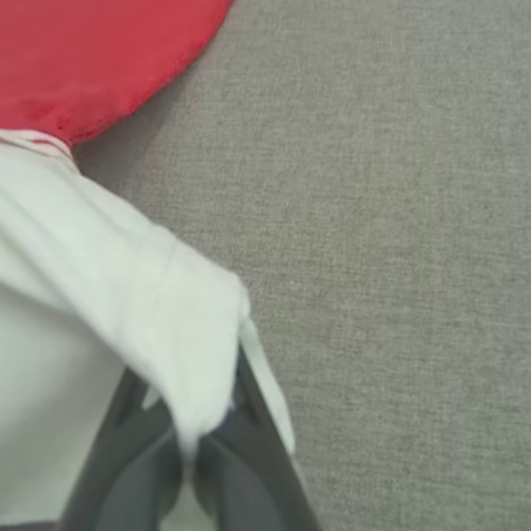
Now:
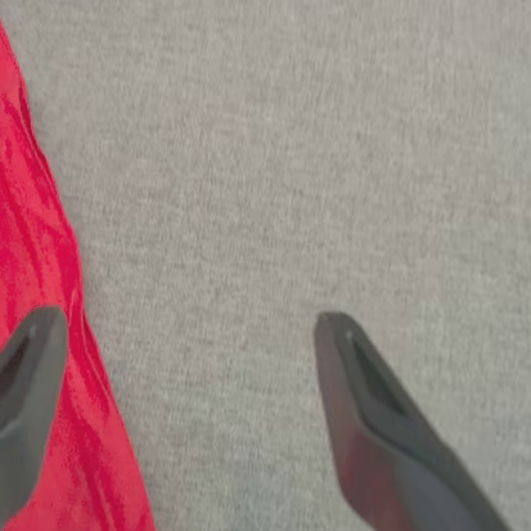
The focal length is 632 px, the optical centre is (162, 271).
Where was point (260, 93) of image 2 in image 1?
[493, 150]
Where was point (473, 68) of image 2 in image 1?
out of view
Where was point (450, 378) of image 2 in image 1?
out of view
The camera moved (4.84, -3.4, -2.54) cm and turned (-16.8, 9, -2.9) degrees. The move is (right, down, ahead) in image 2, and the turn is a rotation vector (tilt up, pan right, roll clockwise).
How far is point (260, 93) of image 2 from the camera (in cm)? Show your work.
Same point in image 1: (493, 150)
Lens distortion: small
Corrected for the turn = (493, 150) rotated by (16.8, -9, 2.9) degrees = (411, -27)
Shift in x = 411 − 260 = 151 px
Pixels from centre = 411 − 162 = 249 px
Depth = (focal length × move right − pixels from centre × move ahead) / shift = (632 × 4.84 − 249 × (-2.54)) / 151 = (3058.88 − (-632.46)) / 151 = 3691.34 / 151 = 24.4 cm
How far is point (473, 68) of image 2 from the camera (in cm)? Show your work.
Same point in image 1: out of view, so can't triangulate
Estimated depth ≈ 25.1 cm
